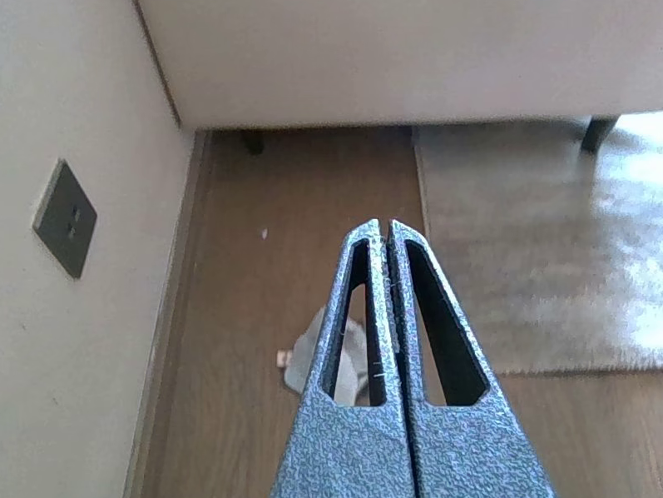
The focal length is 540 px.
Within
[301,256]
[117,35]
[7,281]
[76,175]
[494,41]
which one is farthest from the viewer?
[301,256]

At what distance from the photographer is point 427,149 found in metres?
1.050

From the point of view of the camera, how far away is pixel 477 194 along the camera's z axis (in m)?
0.981

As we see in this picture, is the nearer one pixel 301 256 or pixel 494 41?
pixel 494 41

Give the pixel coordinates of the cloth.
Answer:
[305,363]

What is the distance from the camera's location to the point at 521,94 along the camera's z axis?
33.60 inches

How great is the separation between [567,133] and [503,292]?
40.7cm

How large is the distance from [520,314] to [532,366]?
0.087 m

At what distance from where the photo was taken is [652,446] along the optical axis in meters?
0.722

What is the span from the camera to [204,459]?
0.731 m

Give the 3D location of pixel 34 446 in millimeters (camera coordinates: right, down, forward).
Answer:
(-253, 168, 456)

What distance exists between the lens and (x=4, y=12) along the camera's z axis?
1.440ft

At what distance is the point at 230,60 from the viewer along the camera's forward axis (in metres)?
0.796

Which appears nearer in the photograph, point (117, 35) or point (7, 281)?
point (7, 281)

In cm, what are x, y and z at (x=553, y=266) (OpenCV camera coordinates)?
(36.4, 2.9, 88.7)

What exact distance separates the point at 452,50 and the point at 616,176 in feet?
1.427

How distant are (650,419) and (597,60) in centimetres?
52.3

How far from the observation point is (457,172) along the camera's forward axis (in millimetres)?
1013
